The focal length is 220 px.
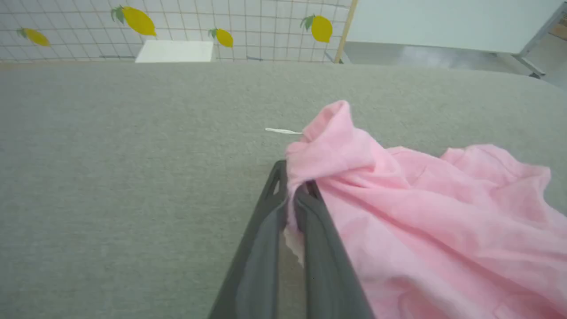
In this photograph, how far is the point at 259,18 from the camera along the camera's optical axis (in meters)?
0.693

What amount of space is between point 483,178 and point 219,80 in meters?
0.304

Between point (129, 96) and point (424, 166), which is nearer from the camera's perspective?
point (424, 166)

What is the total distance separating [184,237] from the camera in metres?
0.151

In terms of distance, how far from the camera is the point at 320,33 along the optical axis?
2.474ft

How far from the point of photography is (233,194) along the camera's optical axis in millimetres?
173

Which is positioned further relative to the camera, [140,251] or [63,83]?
[63,83]

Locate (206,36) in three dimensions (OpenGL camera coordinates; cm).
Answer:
(-25.5, 38.4, -71.9)

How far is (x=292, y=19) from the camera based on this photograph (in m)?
0.706

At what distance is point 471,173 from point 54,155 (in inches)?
15.23

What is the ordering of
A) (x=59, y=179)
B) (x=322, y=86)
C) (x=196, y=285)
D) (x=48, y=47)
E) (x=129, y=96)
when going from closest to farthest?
(x=196, y=285), (x=59, y=179), (x=129, y=96), (x=322, y=86), (x=48, y=47)

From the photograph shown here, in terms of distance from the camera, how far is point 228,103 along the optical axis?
0.242 m

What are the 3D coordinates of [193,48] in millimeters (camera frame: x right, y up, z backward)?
(-293, 338, -705)

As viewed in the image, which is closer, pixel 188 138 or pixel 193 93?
pixel 188 138

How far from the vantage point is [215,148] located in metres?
0.199

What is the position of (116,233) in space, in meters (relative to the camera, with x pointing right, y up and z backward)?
(-0.117, -0.059, -0.148)

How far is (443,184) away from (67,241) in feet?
0.965

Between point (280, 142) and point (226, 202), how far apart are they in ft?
0.253

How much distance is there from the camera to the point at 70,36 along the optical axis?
65.7cm

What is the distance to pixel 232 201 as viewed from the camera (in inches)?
6.69

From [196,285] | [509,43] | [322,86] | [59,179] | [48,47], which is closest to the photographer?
[196,285]

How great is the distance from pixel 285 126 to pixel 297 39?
0.653 metres

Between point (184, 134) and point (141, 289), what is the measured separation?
129 millimetres
